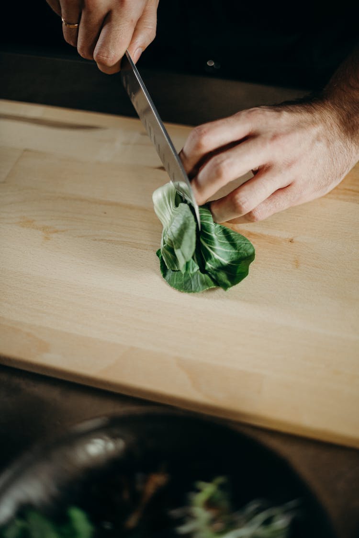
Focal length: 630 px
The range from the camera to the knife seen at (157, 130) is 547mm.
